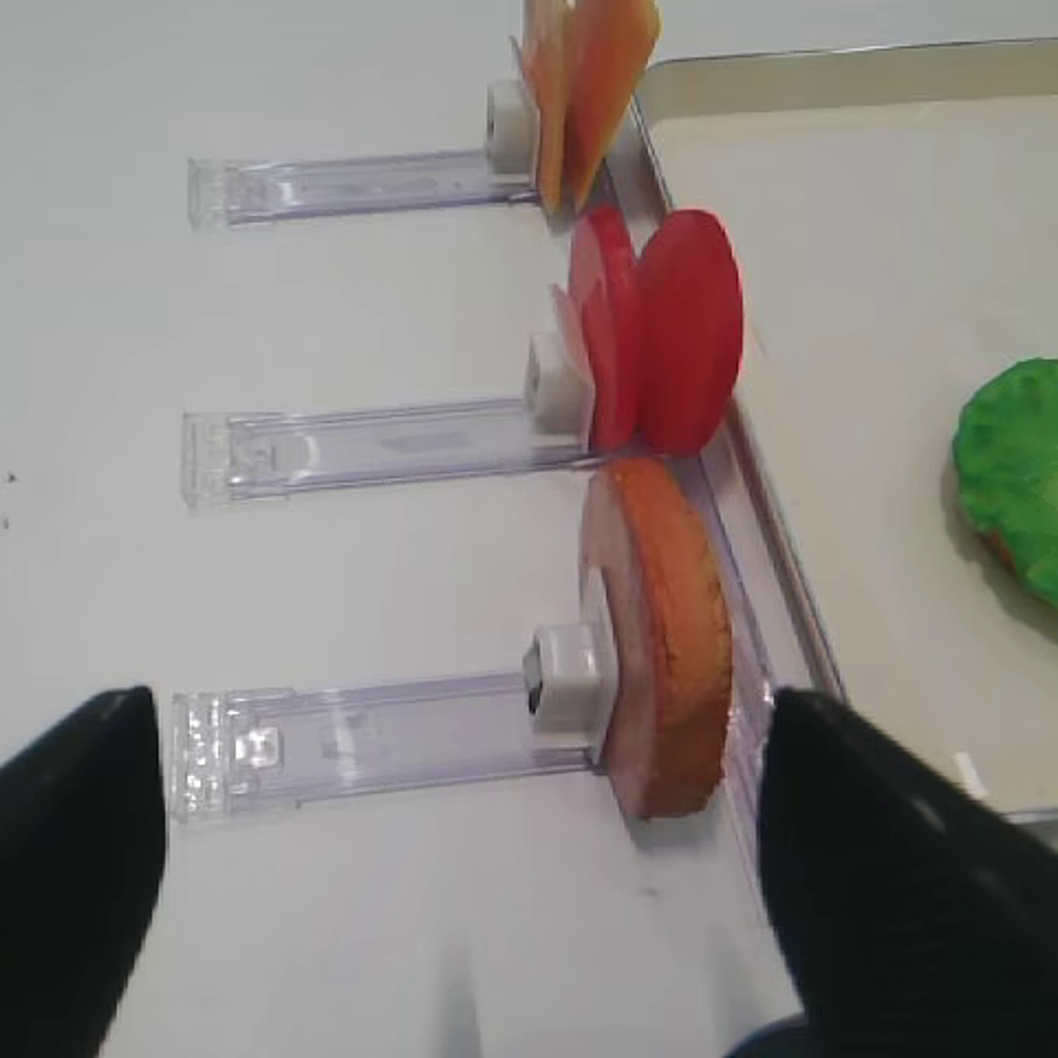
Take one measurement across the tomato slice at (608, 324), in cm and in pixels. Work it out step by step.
True size ≈ 7.8 cm
Edges: (594, 211), (623, 443)
Size in pixels = √((623 - 594)² + (443 - 211)²) = 234 px
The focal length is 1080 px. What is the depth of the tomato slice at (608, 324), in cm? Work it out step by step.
Depth = focal length × true size / size in pixels = 1080 × 7.8 / 234 = 36.0 cm
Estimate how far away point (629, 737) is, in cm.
28.0
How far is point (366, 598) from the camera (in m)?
0.362
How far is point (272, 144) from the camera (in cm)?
50.4
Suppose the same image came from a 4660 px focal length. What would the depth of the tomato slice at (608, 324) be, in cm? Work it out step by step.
Depth = focal length × true size / size in pixels = 4660 × 7.8 / 234 = 155.3 cm
